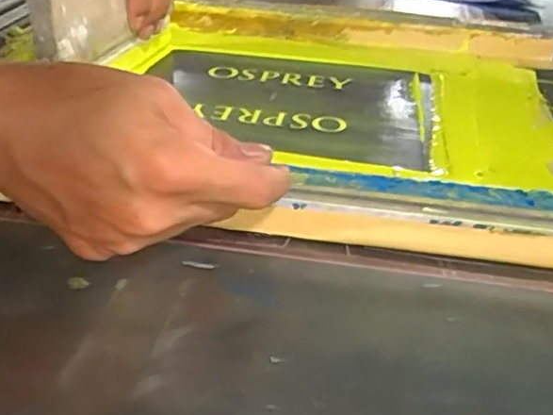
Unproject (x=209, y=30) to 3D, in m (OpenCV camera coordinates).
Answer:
(-0.070, -0.184, 0.655)

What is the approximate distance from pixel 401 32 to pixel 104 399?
0.483 meters

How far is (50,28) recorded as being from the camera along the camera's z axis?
42.0 centimetres

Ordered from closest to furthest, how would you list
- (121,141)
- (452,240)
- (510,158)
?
(121,141) → (452,240) → (510,158)

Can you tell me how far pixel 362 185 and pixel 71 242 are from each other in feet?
0.521

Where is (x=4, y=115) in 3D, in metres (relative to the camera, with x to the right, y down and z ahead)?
(-0.117, -0.040, 0.274)

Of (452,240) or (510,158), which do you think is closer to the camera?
(452,240)

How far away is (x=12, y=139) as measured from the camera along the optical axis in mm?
275

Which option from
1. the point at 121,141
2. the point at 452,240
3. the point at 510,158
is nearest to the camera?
the point at 121,141

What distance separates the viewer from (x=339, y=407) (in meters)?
0.264

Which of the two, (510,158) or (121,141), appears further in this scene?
(510,158)

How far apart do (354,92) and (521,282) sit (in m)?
0.268

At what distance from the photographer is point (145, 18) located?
518mm

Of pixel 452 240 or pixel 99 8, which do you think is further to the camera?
pixel 99 8

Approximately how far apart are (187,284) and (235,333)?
4.5cm

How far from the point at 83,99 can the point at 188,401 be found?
0.135 m

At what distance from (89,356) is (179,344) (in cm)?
4.1

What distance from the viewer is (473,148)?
1.505ft

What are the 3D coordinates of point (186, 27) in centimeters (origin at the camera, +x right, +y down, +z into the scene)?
(-9.4, -18.7, 65.5)

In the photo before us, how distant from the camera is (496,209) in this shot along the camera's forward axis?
34.5cm

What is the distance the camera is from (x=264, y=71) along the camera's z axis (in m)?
0.575

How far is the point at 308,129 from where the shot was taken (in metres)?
0.483

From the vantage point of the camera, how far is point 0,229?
0.368m
